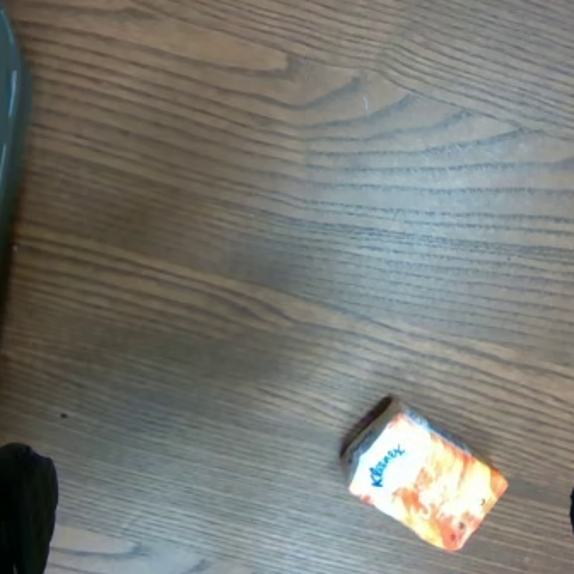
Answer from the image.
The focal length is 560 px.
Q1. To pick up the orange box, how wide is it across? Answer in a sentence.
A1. That'd be about 2.0 in.

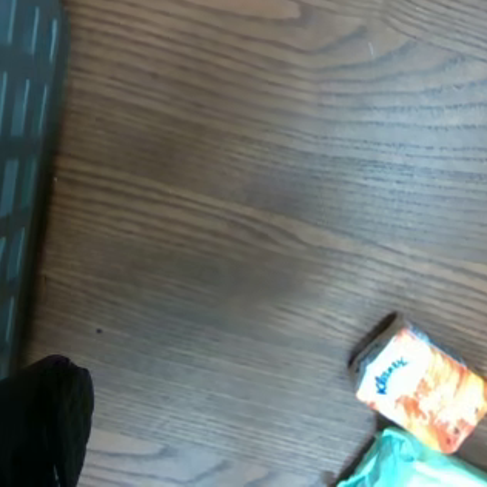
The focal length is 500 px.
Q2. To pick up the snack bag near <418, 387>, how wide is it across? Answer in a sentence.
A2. That'd be about 2.0 in.

